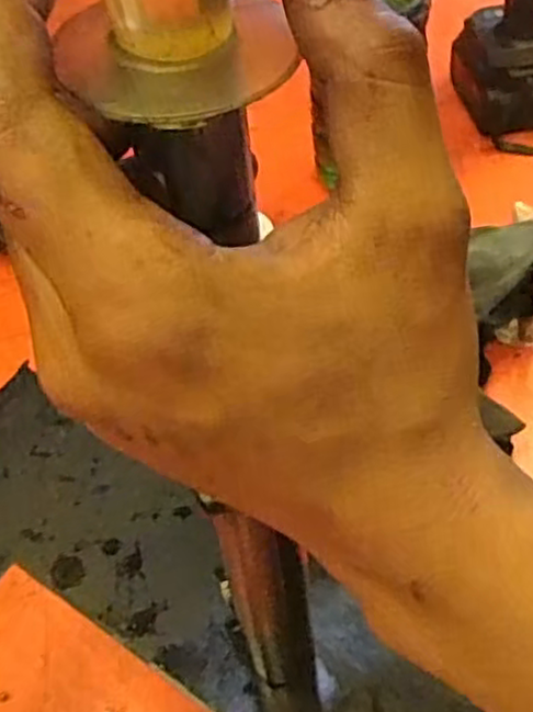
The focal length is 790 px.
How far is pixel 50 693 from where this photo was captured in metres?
0.456

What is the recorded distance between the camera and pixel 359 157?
0.468ft

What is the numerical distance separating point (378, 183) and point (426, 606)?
0.088 m

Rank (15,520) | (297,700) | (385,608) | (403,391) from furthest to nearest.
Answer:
1. (15,520)
2. (297,700)
3. (385,608)
4. (403,391)

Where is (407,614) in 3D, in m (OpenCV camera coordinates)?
(0.030, 0.054, 0.171)

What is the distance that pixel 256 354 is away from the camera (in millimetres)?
143

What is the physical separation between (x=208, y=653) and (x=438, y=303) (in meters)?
0.355

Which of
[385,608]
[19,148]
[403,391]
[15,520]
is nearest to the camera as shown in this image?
[19,148]

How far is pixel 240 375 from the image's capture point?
143mm

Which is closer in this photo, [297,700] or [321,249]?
[321,249]

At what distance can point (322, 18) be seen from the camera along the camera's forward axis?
0.138 meters

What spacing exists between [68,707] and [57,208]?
0.386 metres

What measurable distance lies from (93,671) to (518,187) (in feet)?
1.588

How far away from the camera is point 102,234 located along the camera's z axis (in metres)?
0.133

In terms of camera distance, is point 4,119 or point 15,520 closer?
point 4,119

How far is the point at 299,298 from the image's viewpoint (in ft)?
0.472

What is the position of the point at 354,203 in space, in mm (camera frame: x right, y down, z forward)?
(17, -29, 145)

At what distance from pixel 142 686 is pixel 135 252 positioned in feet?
1.222

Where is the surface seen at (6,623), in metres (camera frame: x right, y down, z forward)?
(-0.144, 0.147, 0.480)

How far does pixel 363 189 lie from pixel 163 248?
0.038 meters

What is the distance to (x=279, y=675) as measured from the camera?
0.447m

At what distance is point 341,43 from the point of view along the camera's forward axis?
0.453 ft
